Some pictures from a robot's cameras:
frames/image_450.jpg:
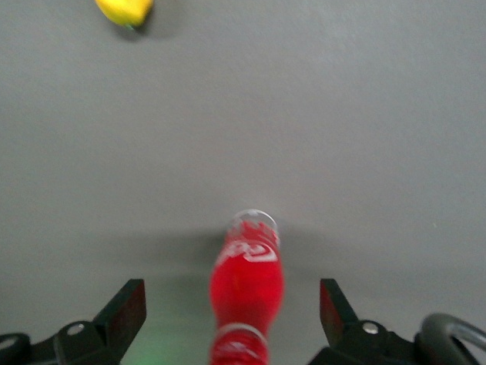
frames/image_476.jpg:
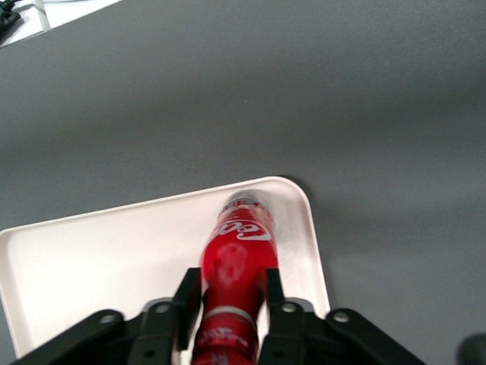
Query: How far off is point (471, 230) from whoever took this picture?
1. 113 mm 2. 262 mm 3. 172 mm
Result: 2. 262 mm
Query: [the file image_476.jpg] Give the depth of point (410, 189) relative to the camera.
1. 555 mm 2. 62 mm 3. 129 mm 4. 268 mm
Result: 4. 268 mm
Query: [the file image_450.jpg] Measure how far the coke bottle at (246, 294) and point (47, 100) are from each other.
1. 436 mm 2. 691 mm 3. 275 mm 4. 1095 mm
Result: 3. 275 mm
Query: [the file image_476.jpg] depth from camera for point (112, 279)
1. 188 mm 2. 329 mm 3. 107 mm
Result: 2. 329 mm
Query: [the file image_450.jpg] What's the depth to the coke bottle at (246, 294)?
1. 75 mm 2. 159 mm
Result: 2. 159 mm
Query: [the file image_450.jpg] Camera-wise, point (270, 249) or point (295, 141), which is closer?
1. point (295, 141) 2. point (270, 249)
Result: 2. point (270, 249)
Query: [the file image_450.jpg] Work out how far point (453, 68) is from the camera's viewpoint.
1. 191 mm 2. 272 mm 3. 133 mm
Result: 2. 272 mm
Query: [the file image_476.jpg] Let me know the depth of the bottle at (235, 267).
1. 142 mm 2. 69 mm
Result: 1. 142 mm
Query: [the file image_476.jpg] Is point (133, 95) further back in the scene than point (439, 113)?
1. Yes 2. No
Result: 1. Yes
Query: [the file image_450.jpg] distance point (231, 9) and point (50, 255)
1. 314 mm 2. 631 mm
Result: 1. 314 mm
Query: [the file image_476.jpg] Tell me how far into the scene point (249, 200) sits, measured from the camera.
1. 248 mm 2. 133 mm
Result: 1. 248 mm
